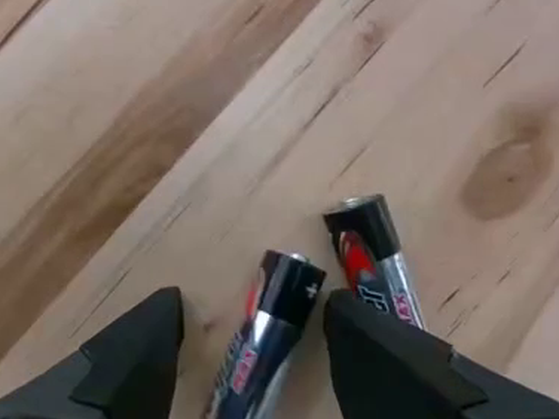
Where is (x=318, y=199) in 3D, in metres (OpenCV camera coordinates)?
(0.009, -0.002, 0.120)

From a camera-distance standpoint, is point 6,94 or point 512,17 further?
point 512,17

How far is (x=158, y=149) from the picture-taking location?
10.9 centimetres

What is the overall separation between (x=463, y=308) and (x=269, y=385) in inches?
2.34

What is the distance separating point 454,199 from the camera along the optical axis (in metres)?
0.131

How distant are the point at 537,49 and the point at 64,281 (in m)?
0.134

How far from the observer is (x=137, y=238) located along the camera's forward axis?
0.352 ft

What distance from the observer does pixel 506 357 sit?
135mm

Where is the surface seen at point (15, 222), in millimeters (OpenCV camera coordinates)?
(-58, 3, 100)

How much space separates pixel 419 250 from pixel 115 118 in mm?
82

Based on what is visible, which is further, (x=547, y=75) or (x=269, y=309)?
(x=547, y=75)

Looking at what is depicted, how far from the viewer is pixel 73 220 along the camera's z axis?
103 mm

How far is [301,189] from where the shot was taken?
0.119 meters

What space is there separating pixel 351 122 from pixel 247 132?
0.086 feet

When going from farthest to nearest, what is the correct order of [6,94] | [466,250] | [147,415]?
1. [466,250]
2. [6,94]
3. [147,415]

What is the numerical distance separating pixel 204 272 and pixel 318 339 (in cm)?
3.0

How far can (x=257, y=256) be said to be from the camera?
116 mm

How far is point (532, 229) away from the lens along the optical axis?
0.137m

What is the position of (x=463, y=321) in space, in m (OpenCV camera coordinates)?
(0.047, 0.029, 0.131)

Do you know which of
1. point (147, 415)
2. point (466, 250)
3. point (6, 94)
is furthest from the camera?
point (466, 250)

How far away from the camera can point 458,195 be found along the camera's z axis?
0.430 ft

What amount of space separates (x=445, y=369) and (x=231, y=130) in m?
0.069

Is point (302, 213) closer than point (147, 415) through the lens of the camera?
No
